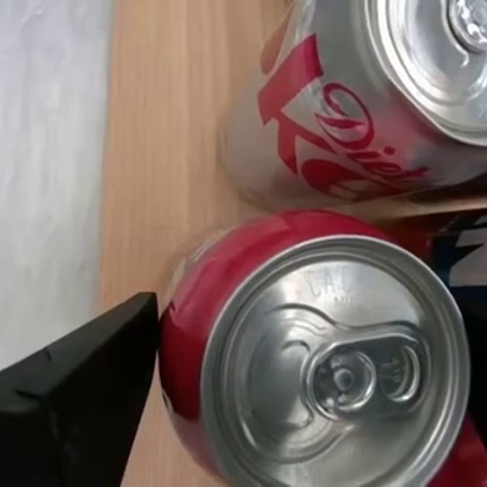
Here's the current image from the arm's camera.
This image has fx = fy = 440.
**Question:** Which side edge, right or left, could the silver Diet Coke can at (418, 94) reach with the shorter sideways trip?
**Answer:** right

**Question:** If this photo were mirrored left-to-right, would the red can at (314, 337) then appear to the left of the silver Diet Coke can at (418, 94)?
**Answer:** no

